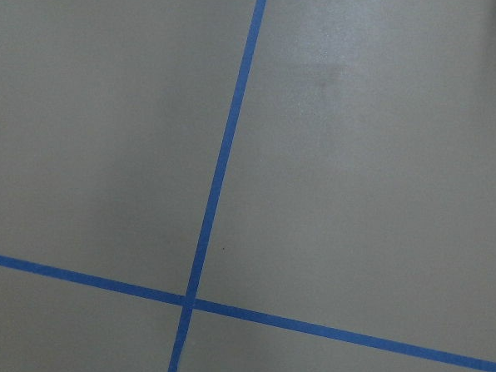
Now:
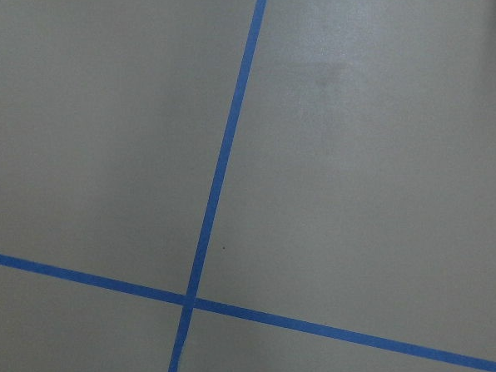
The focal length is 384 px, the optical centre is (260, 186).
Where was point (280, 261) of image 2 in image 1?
[279, 262]
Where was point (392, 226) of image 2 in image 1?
[391, 227]
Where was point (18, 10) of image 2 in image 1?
[18, 11]
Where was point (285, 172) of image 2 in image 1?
[284, 173]
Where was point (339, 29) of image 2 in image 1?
[338, 30]
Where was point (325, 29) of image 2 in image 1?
[325, 30]
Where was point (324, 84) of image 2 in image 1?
[323, 85]
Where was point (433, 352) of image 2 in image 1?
[432, 353]
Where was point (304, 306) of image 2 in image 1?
[303, 307]
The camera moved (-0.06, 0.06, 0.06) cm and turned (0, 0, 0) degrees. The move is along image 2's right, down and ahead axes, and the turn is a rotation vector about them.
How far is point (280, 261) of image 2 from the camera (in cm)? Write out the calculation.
Same point in image 1: (279, 262)
Lens distortion: small
Corrected for the turn = (279, 262) rotated by (0, 0, 0) degrees = (279, 262)
Parallax in x = 279 − 280 = -1 px, too small to triangulate
Depth ≈ 37.7 cm
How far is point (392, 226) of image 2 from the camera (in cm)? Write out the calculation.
Same point in image 1: (391, 227)
Lens distortion: small
Corrected for the turn = (391, 227) rotated by (0, 0, 0) degrees = (391, 227)
Parallax in x = 391 − 392 = -1 px, too small to triangulate
Depth ≈ 38.1 cm
